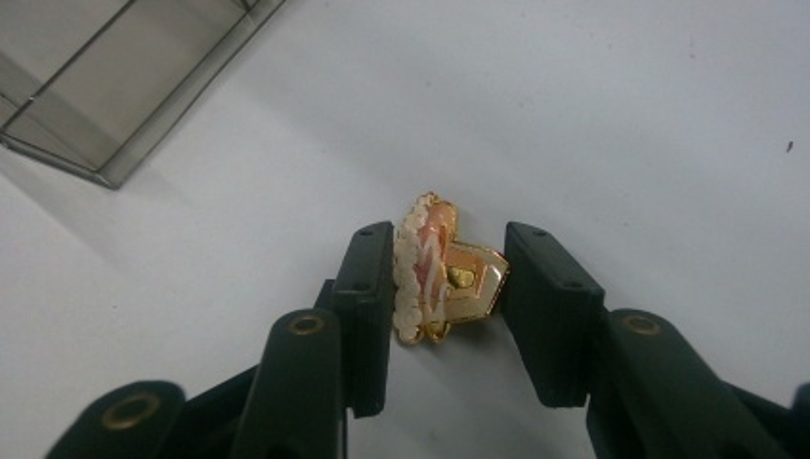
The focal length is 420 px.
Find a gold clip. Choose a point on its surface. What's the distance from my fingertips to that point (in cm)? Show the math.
Where the fingertips would meet: pixel (437, 253), depth ≈ 11.2 cm
Gold clip: pixel (451, 272), depth ≈ 10.1 cm
Ahead = object depth - fingertip depth = 10.1 - 11.2 = -1.1 cm
Right of the fingertips ≈ 0.3 cm
Down from the fingertips ≈ 0.4 cm
Total distance = √(ahead² + right² + down²) = √((-1.1)² + 0.3² + 0.4²) = 1.2 cm
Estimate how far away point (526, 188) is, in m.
0.115
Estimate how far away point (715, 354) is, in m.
0.105
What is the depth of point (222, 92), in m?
0.122
